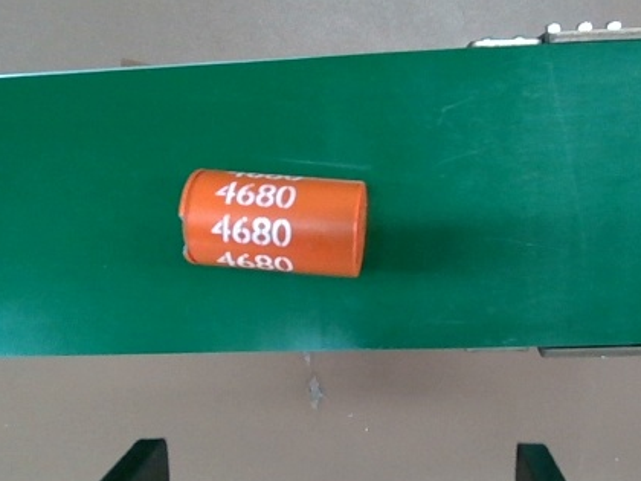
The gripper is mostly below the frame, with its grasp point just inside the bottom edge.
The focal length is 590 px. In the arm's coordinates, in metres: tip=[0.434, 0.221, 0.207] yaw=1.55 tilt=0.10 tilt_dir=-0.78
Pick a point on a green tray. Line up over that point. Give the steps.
Green tray: pixel (530, 171)
Where the gripper would land: (381, 309)
Gap right in the image ≈ 0.074 m
Gap up in the image ≈ 0.070 m
Image right, in the arm's axes = (cos(yaw), sin(yaw)) = (cos(1.55), sin(1.55)) = (0.021, 1.000)
Image up, in the arm's axes = (-sin(yaw), cos(yaw)) = (-1.000, 0.021)
Move = gap right × image right + gap up × image up = 0.074 × (0.021, 1.000) + 0.070 × (-1.000, 0.021) = (-0.068, 0.075) m
New position = tip + move = (0.434, 0.221) + (-0.068, 0.075) = (0.366, 0.296) m
Distance to move = √((-0.068)² + 0.075²) = 0.101 m
Lined up before moving (within 0.02 m)? 0.101 ≥ 0.02, so no
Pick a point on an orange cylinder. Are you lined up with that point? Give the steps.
Orange cylinder: pixel (246, 219)
Where the gripper would land: (381, 309)
Gap right in the image ≈ -0.054 m
Gap up in the image ≈ 0.053 m
Image right, in the arm's axes = (cos(yaw), sin(yaw)) = (cos(1.55), sin(1.55)) = (0.021, 1.000)
Image up, in the arm's axes = (-sin(yaw), cos(yaw)) = (-1.000, 0.021)
Move = gap right × image right + gap up × image up = -0.054 × (0.021, 1.000) + 0.053 × (-1.000, 0.021) = (-0.054, -0.053) m
New position = tip + move = (0.434, 0.221) + (-0.054, -0.053) = (0.380, 0.168) m
Distance to move = √((-0.054)² + (-0.053)²) = 0.076 m
Lined up (within 0.02 m)? 0.076 ≥ 0.02, so no
